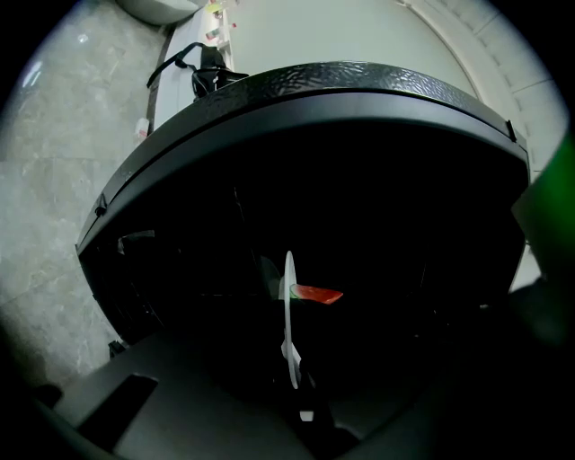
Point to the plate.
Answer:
[289, 311]

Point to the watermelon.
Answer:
(317, 294)

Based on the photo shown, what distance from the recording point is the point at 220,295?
0.459m
